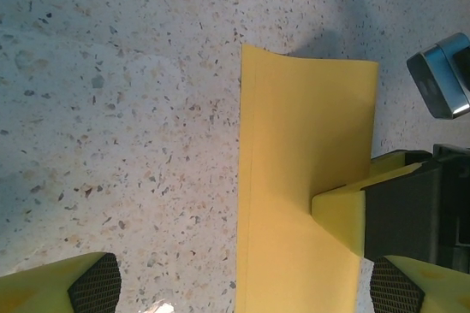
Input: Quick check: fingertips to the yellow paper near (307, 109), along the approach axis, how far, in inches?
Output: Around 4.9 in
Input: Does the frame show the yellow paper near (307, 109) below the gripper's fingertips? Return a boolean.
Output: False
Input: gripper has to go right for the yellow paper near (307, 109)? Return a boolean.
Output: True
